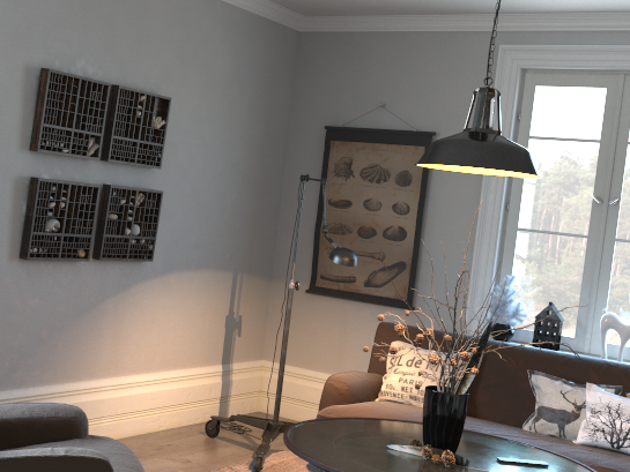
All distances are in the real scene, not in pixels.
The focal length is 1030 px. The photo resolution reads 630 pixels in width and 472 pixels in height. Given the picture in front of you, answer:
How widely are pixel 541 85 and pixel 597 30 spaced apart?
439 mm

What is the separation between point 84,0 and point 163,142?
97 cm

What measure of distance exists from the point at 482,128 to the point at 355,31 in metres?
2.92

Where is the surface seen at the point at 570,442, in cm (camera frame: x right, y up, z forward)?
(125, -102, 519)

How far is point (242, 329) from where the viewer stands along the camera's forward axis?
690 cm

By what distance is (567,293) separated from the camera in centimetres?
623

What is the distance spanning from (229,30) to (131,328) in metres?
1.96

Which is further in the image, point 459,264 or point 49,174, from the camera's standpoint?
point 459,264

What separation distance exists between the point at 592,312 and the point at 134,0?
3164 millimetres

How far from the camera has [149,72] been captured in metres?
5.75

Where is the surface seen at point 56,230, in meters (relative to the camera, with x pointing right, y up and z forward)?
(-1.32, 0.03, 5.14)

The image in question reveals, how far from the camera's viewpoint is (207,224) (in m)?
6.41

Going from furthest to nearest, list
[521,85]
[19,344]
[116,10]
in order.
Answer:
[521,85]
[116,10]
[19,344]

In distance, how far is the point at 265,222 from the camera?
7003 mm

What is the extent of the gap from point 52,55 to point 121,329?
1.63 metres

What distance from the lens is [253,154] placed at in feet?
22.2

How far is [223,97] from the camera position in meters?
6.41

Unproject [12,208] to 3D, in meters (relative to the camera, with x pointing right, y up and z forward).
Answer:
(-1.49, 0.14, 4.93)

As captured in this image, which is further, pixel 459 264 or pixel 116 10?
pixel 459 264

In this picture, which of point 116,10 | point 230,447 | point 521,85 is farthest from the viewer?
point 521,85

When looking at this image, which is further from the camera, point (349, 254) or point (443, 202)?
point (443, 202)

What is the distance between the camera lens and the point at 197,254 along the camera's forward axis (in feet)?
20.8

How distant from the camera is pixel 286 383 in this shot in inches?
276
